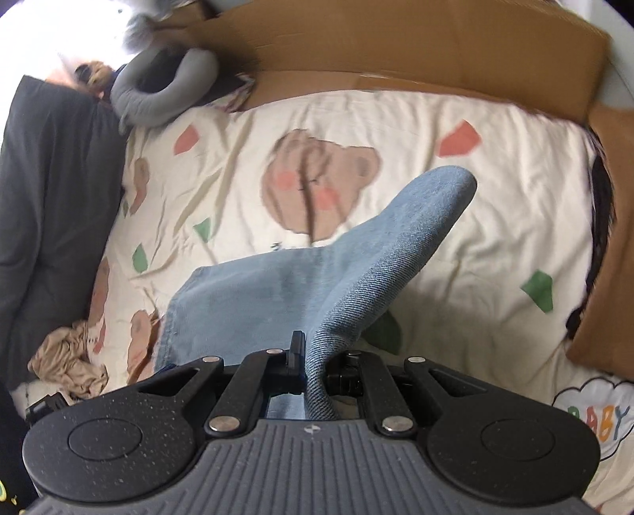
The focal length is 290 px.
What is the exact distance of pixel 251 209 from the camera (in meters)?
0.477

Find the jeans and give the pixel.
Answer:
(357,269)

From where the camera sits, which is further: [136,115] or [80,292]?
[80,292]

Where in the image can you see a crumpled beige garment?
(71, 369)

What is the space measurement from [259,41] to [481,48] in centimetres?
48.0

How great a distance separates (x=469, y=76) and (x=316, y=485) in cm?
52.2

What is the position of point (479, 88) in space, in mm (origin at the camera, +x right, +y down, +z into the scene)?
(263, -295, 354)

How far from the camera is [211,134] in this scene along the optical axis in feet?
1.807

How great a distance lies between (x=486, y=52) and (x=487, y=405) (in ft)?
1.494

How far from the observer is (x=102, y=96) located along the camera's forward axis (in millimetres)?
529

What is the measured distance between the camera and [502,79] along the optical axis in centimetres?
30.5

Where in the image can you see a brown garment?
(606, 258)

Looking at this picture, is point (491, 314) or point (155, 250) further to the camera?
point (155, 250)

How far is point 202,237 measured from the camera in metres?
0.506

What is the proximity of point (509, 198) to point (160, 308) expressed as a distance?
61.3 centimetres

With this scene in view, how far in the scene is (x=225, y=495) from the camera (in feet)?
0.119

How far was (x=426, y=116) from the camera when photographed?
385 mm

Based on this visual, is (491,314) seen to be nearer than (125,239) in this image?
Yes

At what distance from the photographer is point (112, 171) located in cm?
60.1

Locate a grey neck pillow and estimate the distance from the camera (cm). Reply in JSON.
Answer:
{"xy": [167, 91], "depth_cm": 51.6}

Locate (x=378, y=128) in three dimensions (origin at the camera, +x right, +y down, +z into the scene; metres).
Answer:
(0.096, -0.223, 0.416)
